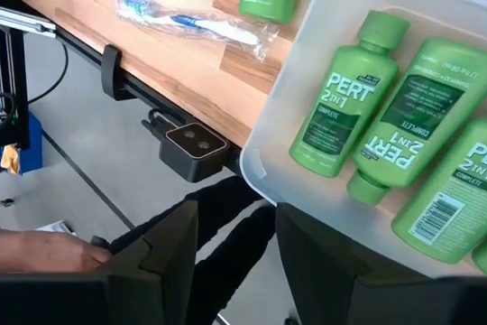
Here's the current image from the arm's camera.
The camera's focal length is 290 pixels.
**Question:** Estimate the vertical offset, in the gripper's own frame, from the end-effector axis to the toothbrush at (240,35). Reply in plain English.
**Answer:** Move 2.7 inches up.

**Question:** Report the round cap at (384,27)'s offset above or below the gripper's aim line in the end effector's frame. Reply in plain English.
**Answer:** You'd move 2.7 inches up.

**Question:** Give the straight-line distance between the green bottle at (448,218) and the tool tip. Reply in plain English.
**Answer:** About 5.1 inches from the green bottle at (448,218).

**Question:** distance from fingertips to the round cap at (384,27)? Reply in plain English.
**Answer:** Around 5.2 inches, I'd say.

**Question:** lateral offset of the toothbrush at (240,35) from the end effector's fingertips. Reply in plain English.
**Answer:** My estimate is 0.5 inches right.

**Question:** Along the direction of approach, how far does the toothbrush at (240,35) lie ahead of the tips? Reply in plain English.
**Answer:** Estimated 6.0 inches.

